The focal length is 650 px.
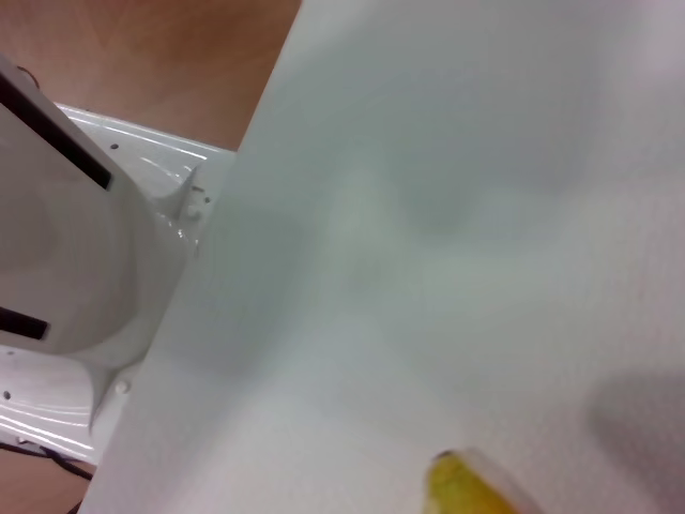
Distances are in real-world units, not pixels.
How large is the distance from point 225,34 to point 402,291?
46.39 inches

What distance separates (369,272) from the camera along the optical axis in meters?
0.22

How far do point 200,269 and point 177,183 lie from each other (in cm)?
76.4

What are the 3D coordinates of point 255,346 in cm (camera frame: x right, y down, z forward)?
(-3.2, 3.0, 22.2)

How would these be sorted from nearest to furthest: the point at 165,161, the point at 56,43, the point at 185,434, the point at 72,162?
1. the point at 185,434
2. the point at 72,162
3. the point at 165,161
4. the point at 56,43

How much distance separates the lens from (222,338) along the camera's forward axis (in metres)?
0.22

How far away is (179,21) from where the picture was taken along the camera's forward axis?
1294 millimetres

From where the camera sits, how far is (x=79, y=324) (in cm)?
71.6

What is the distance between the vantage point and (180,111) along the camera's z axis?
49.37 inches

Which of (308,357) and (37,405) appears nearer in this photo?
(308,357)

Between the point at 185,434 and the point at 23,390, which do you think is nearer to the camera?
the point at 185,434

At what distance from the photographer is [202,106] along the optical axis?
125.1cm

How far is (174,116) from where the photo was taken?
1253 mm

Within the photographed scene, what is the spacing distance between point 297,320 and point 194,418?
4.7 cm

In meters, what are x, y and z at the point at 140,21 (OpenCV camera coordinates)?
(-0.416, -0.472, 1.304)

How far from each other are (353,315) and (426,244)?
3.5 centimetres

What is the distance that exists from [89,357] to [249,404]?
2.031 ft

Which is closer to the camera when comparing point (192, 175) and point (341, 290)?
point (341, 290)

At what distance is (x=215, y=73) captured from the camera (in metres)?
1.26

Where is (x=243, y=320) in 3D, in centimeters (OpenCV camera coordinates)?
(-3.7, 2.1, 22.5)

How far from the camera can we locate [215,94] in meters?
1.25

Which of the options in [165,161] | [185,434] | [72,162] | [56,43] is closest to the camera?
[185,434]

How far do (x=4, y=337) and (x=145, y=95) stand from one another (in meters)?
0.78
